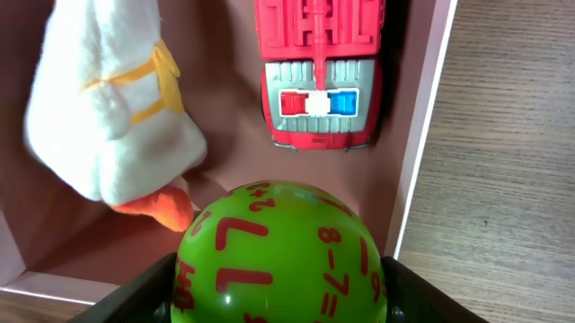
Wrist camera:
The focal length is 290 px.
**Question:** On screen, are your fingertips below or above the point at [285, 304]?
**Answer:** The fingertips appear above the point at [285, 304] in the photo.

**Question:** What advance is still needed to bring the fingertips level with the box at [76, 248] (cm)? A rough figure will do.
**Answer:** The box at [76, 248] is 7 cm ahead.

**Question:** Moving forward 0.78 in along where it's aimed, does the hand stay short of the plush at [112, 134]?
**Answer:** yes

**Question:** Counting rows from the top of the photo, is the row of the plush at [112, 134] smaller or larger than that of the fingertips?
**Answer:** The row number is smaller for the plush at [112, 134].

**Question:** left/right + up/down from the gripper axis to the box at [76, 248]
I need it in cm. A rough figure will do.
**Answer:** The in-plane displacement from the gripper axis to the box at [76, 248] amounts to 13 cm left and 5 cm down.

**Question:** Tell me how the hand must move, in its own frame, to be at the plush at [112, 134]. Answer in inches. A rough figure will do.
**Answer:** Move the gripper 3 in left, 1 in up and 2 in forward.

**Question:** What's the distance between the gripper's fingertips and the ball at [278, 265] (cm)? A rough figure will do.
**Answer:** Around 3 cm, I'd say.

